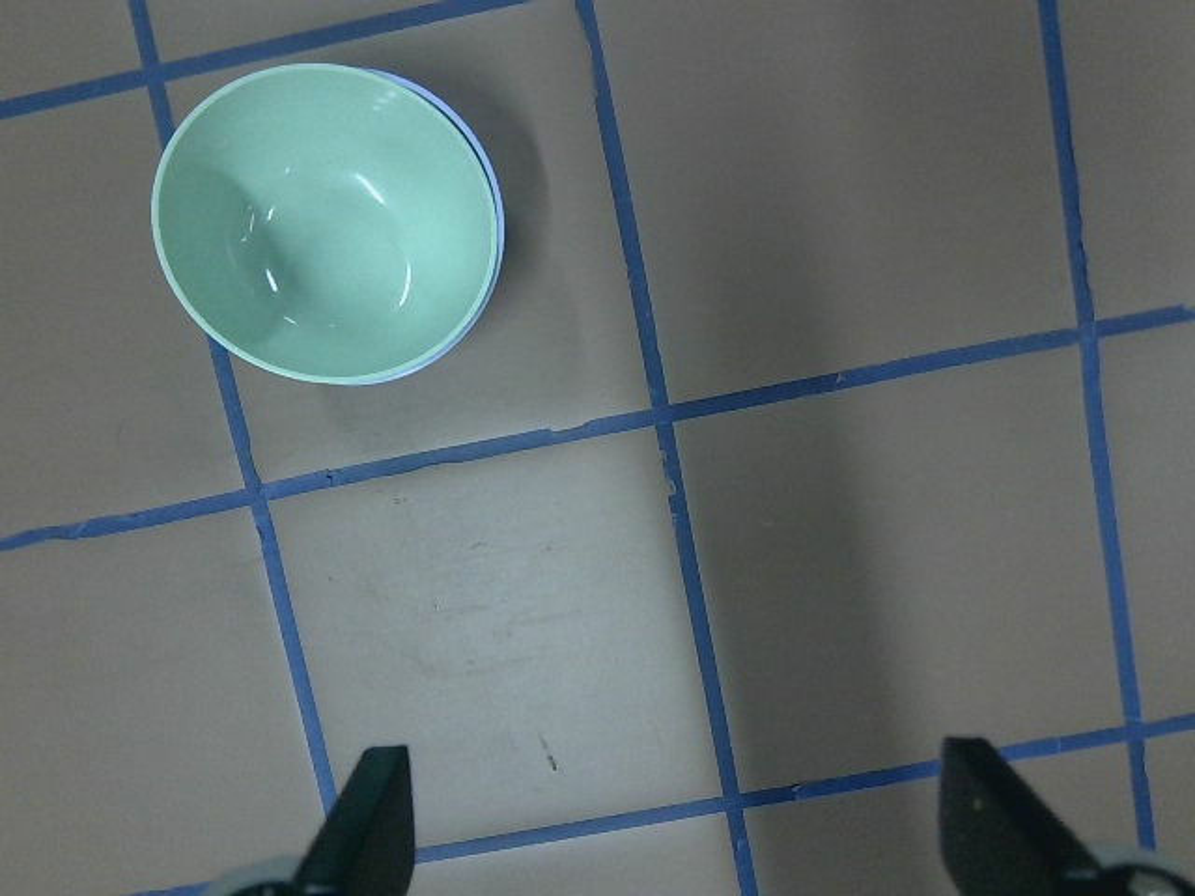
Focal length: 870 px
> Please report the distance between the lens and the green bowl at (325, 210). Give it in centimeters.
47 cm
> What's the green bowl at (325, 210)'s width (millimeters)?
157 mm
